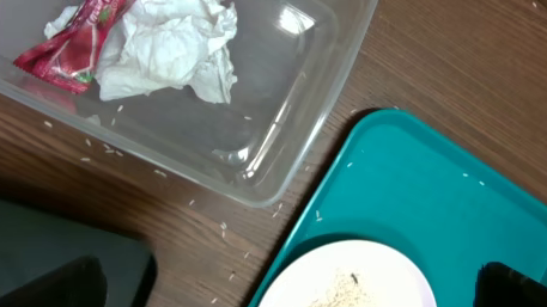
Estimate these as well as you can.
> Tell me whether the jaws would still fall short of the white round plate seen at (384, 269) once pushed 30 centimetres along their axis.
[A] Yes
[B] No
[B]
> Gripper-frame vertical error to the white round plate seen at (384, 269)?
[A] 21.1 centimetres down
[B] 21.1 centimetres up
[A]
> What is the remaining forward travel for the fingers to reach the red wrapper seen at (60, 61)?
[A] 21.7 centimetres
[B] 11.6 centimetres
[A]
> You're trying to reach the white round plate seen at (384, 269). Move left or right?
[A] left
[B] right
[B]
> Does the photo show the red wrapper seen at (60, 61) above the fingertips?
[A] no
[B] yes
[B]
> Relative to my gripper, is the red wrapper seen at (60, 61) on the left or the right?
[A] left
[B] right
[A]
